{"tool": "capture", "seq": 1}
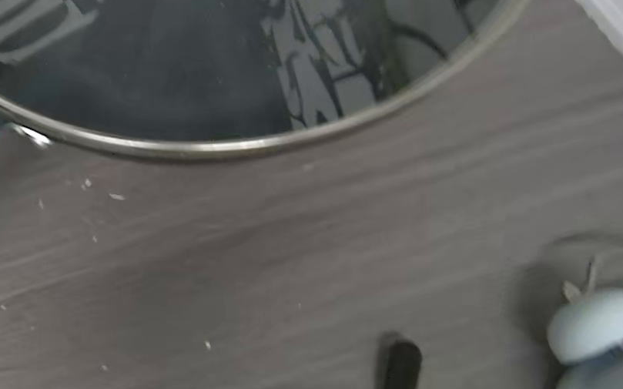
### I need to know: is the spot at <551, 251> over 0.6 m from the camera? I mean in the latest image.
No

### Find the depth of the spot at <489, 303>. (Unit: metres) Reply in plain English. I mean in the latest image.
Close to 0.27 m.

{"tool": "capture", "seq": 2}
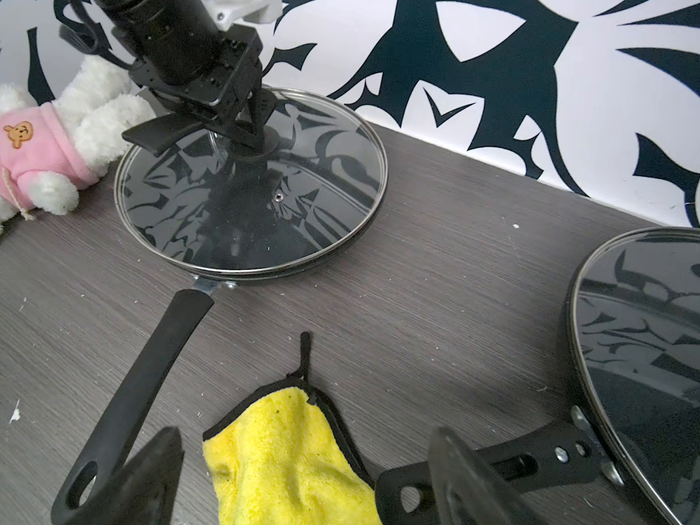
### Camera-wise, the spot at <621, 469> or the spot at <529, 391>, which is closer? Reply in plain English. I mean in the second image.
I'd say the spot at <621, 469>.

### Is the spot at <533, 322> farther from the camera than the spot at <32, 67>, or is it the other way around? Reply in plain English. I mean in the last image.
The spot at <32, 67> is deeper.

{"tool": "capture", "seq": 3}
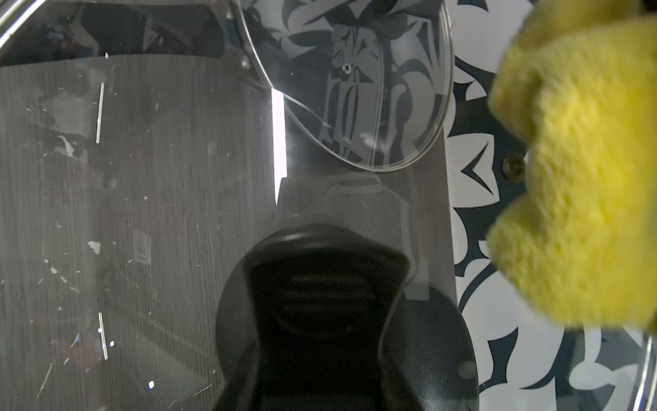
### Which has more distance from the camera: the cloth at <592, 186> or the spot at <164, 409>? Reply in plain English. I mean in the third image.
The more distant is the spot at <164, 409>.

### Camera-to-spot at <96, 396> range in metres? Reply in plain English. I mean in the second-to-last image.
Around 0.28 m.

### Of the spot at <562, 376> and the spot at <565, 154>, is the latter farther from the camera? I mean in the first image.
Yes

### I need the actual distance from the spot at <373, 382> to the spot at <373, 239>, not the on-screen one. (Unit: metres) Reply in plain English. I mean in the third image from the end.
approx 0.06 m

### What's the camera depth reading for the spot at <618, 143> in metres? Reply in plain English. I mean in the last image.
Approximately 0.07 m.

